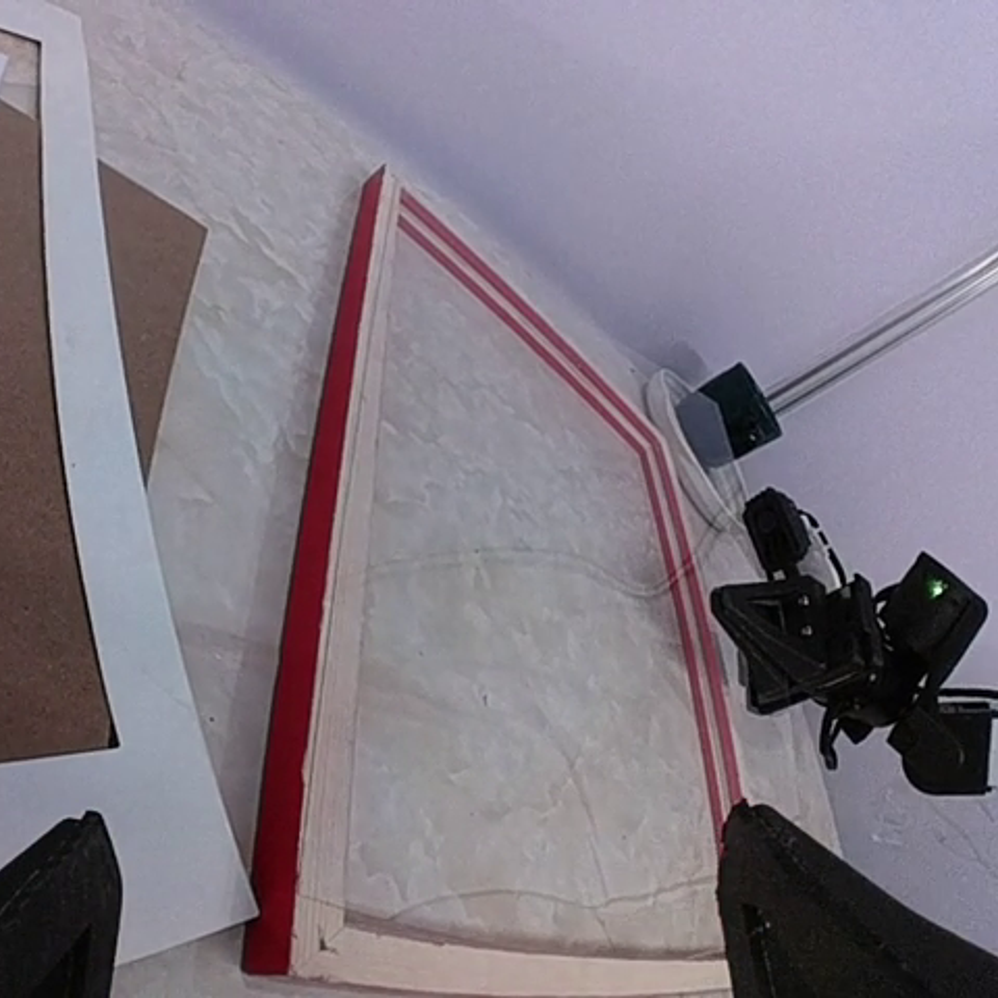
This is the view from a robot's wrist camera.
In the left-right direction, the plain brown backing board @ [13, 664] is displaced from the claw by 9 centimeters to the left.
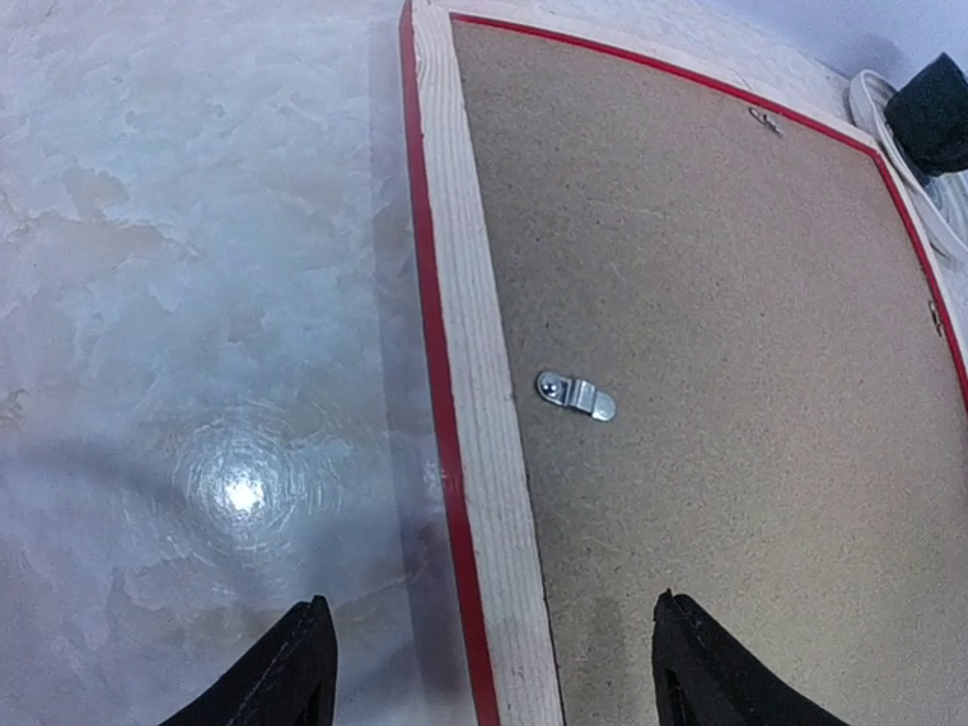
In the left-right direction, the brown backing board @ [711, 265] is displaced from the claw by 8 centimeters to the right.
